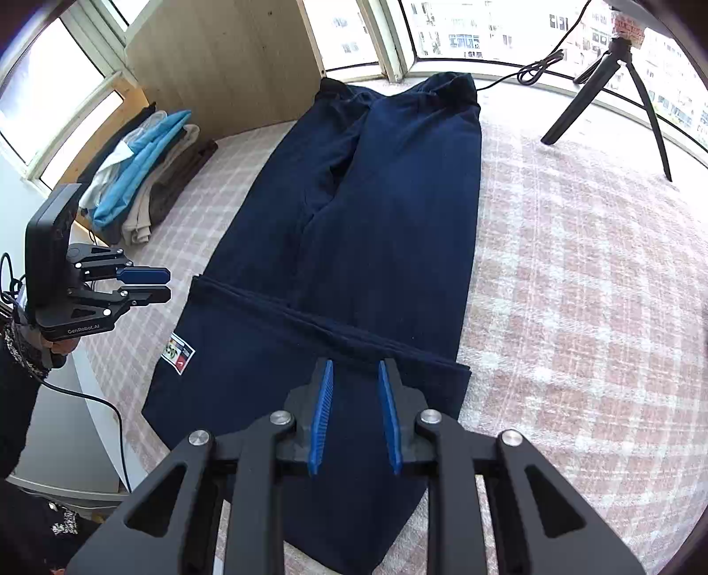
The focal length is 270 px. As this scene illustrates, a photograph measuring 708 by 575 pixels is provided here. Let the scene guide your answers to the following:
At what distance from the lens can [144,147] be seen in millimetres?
321

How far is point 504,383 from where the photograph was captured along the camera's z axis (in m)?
0.164

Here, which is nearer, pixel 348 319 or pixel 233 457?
pixel 233 457

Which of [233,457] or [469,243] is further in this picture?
[469,243]

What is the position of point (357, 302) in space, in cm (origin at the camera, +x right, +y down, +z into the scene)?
(0.3, 0.6, 21.2)

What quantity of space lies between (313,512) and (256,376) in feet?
0.393

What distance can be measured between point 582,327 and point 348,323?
19.1 centimetres

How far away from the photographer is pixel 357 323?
0.205 meters

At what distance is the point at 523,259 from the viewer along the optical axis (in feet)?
0.635

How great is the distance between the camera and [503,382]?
16.4cm

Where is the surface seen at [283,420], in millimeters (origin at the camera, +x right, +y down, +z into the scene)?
(-21, 39, 75)

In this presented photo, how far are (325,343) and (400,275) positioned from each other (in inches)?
3.07

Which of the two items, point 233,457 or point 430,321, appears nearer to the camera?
point 233,457

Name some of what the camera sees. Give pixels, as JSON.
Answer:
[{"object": "coloured label", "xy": [179, 354]}, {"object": "black tripod", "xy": [594, 85]}]

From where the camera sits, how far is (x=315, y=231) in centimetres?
24.3

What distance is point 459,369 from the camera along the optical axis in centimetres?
16.8

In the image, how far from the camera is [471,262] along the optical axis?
0.677 feet

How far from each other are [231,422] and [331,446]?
3.48 inches
